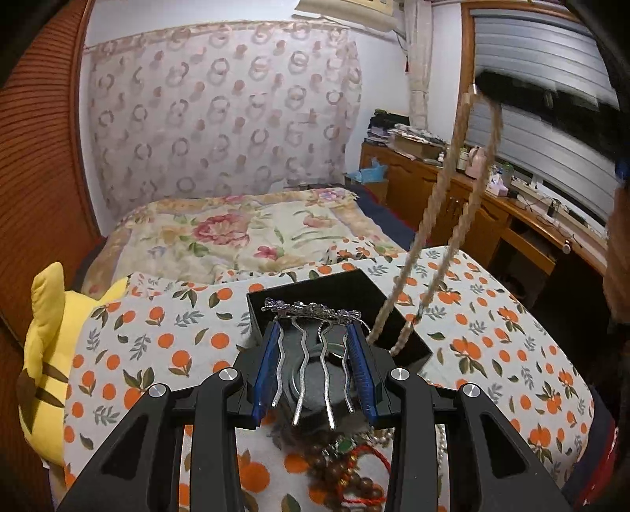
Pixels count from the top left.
From this vantage point, how far off is the point at (410,104)? Round it.
167 centimetres.
From this vantage point, how far off is the point at (188,100)? Round it.
131 centimetres.
From this vantage point, how far off is the point at (283,310)? Round it.
14 centimetres.
From this vantage point, how far off is the point at (252,94)? Round it.
148 centimetres.
